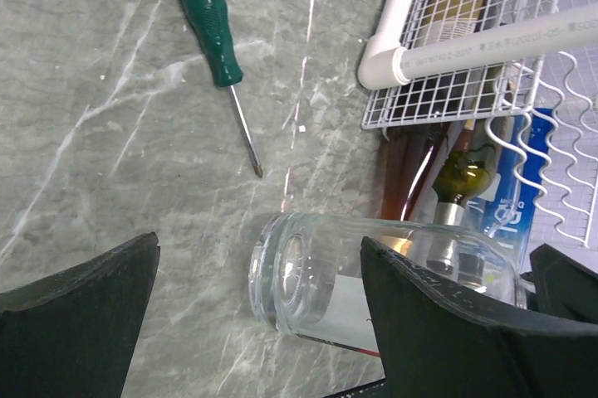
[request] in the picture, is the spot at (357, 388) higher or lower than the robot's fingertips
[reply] lower
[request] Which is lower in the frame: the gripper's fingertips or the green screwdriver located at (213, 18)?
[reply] the gripper's fingertips
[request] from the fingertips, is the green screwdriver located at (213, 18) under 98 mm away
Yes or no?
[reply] no
